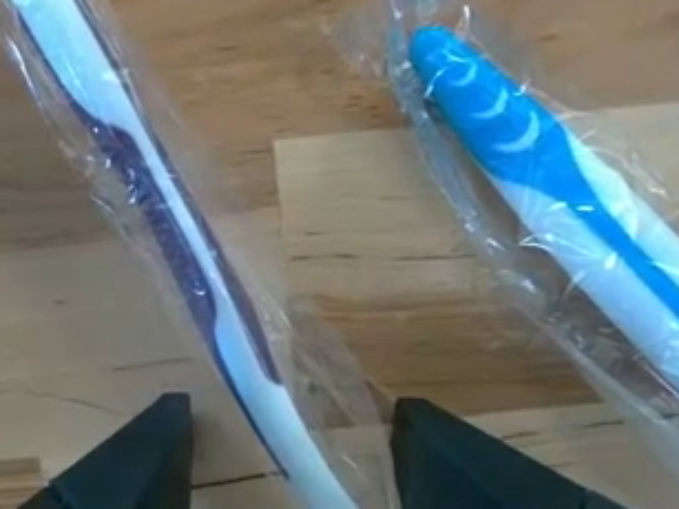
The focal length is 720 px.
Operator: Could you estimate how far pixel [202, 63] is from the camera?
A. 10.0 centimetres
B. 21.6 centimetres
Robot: A.
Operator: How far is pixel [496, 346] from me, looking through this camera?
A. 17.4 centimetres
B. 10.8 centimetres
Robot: B.
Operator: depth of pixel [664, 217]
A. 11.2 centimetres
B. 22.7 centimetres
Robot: A.
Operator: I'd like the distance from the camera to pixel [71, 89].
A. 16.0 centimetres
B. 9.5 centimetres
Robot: B.
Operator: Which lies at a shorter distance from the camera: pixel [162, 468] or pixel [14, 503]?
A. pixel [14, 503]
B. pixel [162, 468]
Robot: B.
